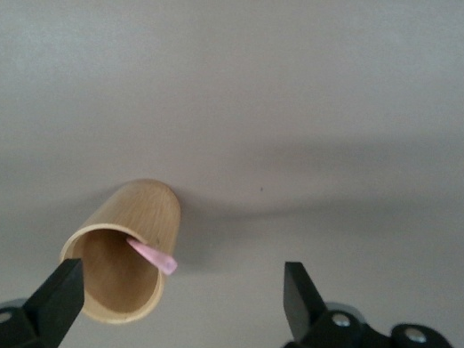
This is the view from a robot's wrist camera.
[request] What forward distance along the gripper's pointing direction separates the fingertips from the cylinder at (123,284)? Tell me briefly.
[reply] 0.136 m or so.
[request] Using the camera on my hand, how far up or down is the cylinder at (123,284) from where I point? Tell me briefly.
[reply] 0.083 m down.
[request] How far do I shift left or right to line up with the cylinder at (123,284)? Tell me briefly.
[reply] Roughly 0.065 m left.
